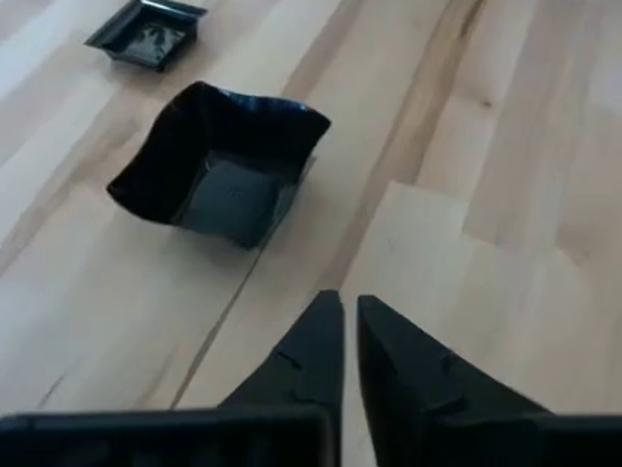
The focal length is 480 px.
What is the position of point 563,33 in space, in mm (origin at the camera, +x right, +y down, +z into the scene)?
(166, -132, 312)

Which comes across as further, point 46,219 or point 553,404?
point 46,219

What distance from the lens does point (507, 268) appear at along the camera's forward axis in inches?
8.95

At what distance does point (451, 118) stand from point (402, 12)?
0.349 feet

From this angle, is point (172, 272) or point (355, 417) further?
point (172, 272)

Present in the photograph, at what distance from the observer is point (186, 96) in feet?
0.82

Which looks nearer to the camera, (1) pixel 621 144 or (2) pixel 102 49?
(1) pixel 621 144

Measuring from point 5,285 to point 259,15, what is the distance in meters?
0.24

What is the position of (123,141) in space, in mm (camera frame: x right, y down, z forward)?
(-114, -56, 290)

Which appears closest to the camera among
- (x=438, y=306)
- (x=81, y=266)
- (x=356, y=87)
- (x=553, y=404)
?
(x=553, y=404)

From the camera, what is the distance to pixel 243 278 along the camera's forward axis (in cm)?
23.5

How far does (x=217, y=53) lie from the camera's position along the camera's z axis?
32.7 centimetres

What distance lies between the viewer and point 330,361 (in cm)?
7.2

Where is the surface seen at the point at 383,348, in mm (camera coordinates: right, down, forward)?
(12, 19, 79)

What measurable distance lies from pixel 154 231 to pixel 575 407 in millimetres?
212

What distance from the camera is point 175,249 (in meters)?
0.25

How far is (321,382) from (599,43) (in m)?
0.33

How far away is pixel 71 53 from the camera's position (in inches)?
13.31

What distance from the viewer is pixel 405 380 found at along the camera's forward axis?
0.07 m

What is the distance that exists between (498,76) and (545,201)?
96 millimetres

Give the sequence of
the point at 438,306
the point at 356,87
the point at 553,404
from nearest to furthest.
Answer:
the point at 553,404 → the point at 438,306 → the point at 356,87

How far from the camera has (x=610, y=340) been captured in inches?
8.12

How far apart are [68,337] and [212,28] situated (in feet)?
0.76
